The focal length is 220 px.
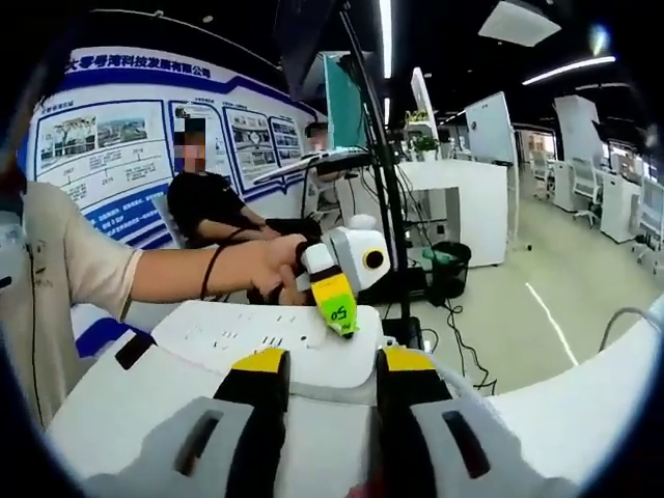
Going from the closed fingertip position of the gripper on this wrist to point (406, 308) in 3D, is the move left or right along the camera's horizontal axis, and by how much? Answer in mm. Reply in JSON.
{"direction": "right", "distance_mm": 263}

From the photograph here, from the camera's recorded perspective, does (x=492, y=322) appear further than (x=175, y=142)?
No

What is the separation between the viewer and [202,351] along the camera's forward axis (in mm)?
133

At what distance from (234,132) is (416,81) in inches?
97.36

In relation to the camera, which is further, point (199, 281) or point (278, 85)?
point (278, 85)

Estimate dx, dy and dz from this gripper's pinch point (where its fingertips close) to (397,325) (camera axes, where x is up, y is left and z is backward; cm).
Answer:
(-30.9, -31.4, -87.0)

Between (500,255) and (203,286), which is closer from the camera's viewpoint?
(203,286)

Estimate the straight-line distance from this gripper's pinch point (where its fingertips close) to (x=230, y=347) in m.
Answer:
0.088

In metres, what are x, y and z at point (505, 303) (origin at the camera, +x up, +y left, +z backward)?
(-0.312, -1.045, -0.972)

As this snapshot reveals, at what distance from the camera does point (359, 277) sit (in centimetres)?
19.2

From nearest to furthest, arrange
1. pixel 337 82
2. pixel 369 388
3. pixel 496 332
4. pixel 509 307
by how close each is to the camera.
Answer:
pixel 369 388 < pixel 337 82 < pixel 496 332 < pixel 509 307

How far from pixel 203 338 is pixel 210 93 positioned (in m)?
2.554

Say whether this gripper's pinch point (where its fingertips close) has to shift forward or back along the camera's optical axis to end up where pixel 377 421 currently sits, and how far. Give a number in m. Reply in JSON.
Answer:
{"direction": "back", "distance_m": 0.046}

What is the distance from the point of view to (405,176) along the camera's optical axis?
129.4 cm

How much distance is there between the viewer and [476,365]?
0.711 m

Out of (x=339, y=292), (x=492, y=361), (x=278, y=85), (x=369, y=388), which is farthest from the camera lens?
(x=278, y=85)

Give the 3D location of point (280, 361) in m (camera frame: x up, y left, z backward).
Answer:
(-0.055, 0.026, -0.097)

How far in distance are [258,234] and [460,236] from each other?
1.277 metres

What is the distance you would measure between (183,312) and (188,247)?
0.923m

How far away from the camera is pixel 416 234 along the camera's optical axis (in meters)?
1.763

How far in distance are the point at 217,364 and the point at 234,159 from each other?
2438mm

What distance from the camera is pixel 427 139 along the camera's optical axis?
213.6 centimetres

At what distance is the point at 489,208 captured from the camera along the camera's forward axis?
1.172m

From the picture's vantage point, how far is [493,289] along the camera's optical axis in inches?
43.95

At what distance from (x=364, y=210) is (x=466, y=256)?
2.370ft

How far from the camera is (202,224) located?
85.9 cm

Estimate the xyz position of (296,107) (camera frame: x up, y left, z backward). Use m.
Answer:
(2.951, 0.732, -3.703)
